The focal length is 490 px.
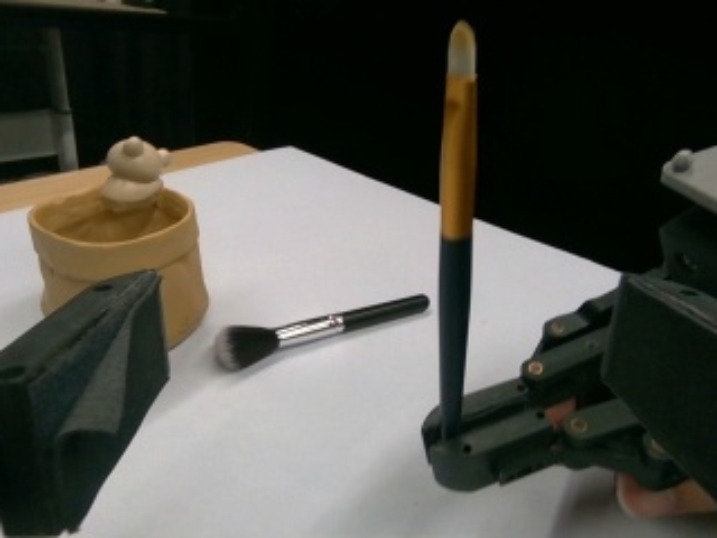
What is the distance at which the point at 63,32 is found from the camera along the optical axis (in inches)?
61.45

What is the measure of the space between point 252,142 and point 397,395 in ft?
4.300

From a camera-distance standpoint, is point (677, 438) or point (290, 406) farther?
point (290, 406)

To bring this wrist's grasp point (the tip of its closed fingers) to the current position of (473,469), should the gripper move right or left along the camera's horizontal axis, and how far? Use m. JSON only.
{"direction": "right", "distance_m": 0.032}

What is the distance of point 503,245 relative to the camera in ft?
1.553

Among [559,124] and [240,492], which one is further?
[559,124]

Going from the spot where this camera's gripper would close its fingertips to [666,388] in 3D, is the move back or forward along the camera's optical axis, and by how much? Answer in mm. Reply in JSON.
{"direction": "back", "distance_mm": 33}

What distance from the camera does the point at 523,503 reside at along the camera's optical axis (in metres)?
0.229

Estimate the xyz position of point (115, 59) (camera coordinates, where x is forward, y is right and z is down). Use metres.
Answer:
(1.865, -0.957, -0.824)

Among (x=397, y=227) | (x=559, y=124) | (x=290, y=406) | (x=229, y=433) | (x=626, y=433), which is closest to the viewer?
(x=626, y=433)

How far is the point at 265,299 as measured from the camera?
32.9cm

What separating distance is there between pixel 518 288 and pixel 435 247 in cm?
8.0

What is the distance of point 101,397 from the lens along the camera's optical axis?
0.228 feet

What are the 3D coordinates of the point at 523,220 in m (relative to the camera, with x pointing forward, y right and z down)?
(1.173, 0.390, -0.115)

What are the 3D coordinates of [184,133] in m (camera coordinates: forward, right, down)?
(2.326, -0.844, -0.658)

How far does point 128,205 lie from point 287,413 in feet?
0.458

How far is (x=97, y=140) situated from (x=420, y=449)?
2097mm

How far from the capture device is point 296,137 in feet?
4.953

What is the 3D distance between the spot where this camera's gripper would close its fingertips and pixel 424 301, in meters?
0.231

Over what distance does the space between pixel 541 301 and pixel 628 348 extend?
0.320 m

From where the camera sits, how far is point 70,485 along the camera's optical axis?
0.064 m

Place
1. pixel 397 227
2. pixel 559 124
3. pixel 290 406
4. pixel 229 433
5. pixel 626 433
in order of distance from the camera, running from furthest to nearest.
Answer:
pixel 559 124
pixel 397 227
pixel 290 406
pixel 229 433
pixel 626 433

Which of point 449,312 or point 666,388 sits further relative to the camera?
point 449,312

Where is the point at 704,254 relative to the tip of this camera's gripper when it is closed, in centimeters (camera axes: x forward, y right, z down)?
(3.3, 9.7, -1.2)

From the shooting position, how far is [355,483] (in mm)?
221

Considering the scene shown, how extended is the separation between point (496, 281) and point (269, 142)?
125.0 cm

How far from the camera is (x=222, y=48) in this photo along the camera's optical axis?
134.3 cm
